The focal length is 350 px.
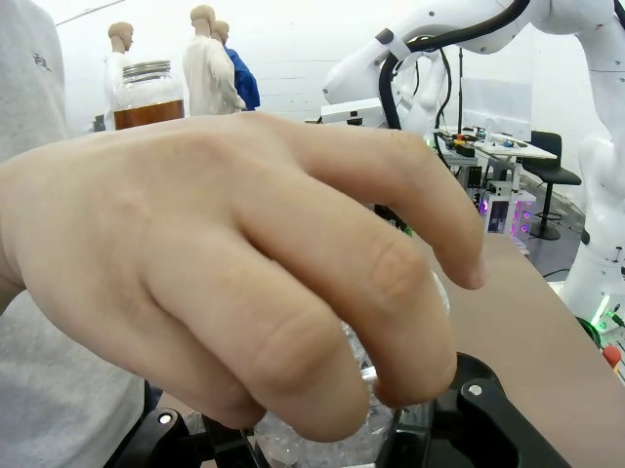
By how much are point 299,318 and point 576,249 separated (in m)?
3.208

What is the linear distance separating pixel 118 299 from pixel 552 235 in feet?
10.946

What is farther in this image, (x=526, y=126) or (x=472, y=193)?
(x=472, y=193)

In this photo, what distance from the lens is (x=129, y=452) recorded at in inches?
3.03

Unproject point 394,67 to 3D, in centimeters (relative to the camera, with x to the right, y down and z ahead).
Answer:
(10.9, -27.8, 46.7)

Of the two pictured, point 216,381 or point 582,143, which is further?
point 582,143

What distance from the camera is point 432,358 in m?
0.077

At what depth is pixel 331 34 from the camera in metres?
3.106

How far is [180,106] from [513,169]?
2297 millimetres

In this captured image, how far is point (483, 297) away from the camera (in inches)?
21.02

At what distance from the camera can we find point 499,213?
235.4cm

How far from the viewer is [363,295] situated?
7.2 centimetres

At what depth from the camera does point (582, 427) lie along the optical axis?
0.292 m

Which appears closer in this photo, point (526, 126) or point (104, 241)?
point (104, 241)

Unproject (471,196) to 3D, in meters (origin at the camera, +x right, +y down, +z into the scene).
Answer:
(1.079, -0.413, 2.347)

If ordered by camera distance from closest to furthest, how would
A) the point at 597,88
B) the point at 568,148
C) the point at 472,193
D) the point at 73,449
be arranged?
the point at 73,449, the point at 597,88, the point at 472,193, the point at 568,148

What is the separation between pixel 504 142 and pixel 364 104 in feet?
7.227

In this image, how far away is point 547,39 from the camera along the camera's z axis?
2.693 metres

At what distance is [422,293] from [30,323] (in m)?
0.307

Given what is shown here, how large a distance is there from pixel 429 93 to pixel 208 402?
231.8 cm

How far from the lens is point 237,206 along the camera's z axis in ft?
0.243

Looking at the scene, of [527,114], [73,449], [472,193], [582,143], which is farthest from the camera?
[472,193]

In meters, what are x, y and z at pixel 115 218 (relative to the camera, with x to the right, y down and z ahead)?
(-0.049, -0.008, 0.074)
